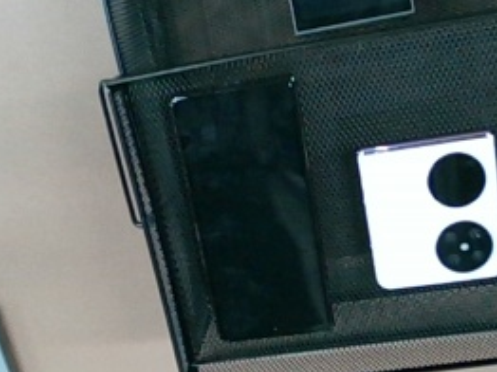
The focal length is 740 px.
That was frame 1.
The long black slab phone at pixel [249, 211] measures 72 mm across.
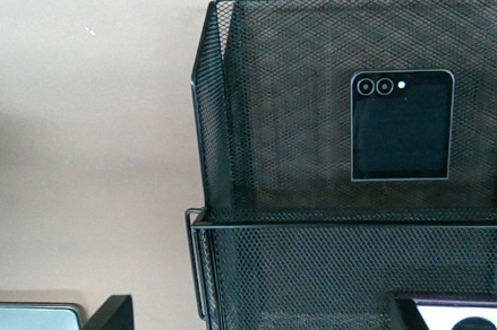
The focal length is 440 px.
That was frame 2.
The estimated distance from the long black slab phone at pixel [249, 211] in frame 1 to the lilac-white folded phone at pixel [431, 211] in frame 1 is 105 mm.
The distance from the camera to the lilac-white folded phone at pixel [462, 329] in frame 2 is 291 mm.
